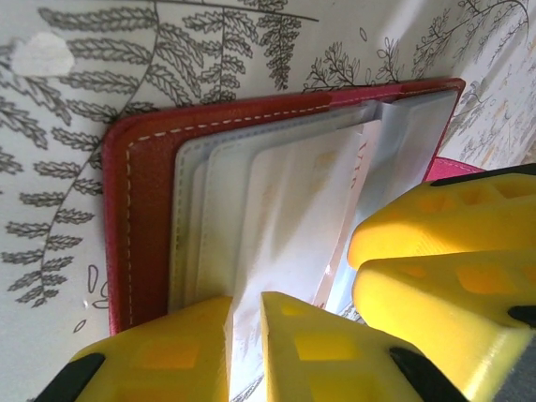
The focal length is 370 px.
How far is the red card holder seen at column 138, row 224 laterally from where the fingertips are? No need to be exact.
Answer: left: 0.02 metres
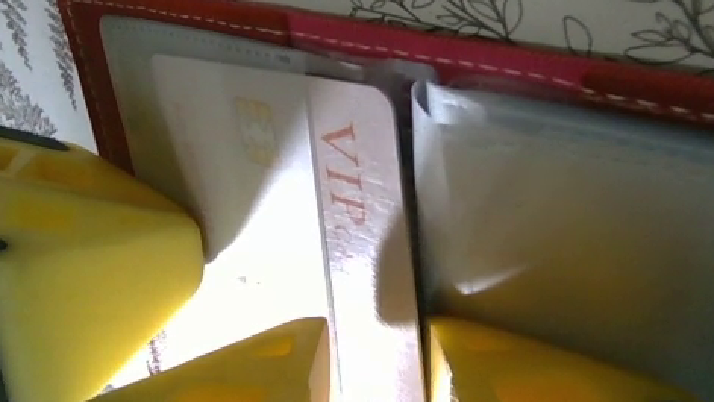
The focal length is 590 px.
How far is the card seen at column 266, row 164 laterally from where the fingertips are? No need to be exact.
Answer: left: 0.02 metres
